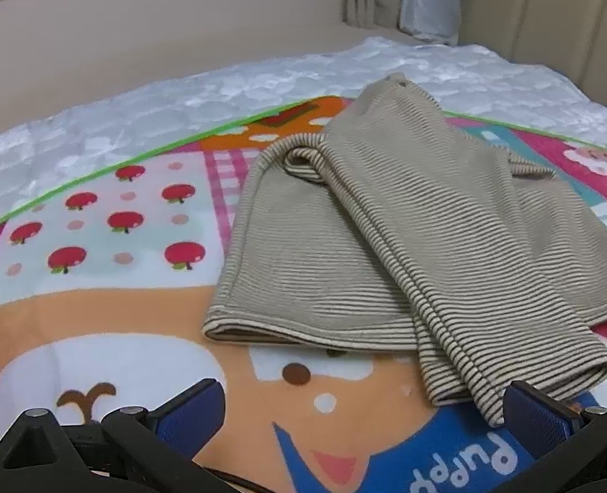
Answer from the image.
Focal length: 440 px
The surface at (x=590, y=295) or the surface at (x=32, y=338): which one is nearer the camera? The surface at (x=32, y=338)
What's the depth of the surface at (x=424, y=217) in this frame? About 12.4 inches
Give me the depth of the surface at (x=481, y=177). About 14.6 inches
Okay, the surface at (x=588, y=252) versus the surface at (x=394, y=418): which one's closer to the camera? The surface at (x=394, y=418)
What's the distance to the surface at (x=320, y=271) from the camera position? About 11.5 inches
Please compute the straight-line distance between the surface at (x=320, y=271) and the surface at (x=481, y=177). About 7.3 inches
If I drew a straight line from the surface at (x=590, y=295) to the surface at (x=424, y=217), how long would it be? About 5.5 inches
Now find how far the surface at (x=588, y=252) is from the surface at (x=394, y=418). About 8.7 inches
